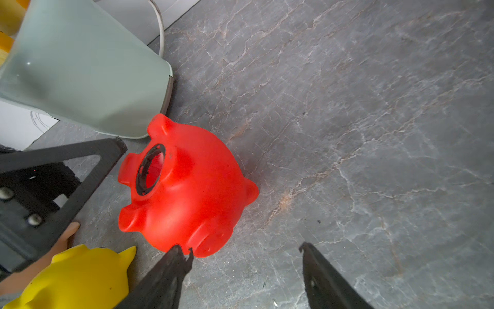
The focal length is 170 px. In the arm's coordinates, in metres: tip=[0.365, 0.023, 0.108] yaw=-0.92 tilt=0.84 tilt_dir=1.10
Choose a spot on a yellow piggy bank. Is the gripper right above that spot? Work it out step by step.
Yellow piggy bank: pixel (80, 275)
Spot straight below the gripper: (283, 230)
Gap right in the picture ≈ -0.218 m
Gap up in the picture ≈ -0.052 m
Picture right, in the arm's axes = (cos(yaw), sin(yaw)) = (cos(-0.92), sin(-0.92)) = (0.606, -0.796)
Picture up, in the arm's axes = (-sin(yaw), cos(yaw)) = (0.796, 0.606)
Move = gap right · picture right + gap up · picture up = -0.218 · (0.606, -0.796) + (-0.052) · (0.796, 0.606) = (-0.173, 0.142) m
New position = tip + move = (0.365, 0.023) + (-0.173, 0.142) = (0.192, 0.165) m
Distance to move = √((-0.173)² + 0.142²) = 0.224 m
Lined up (within 0.02 m)? 0.224 ≥ 0.02, so no
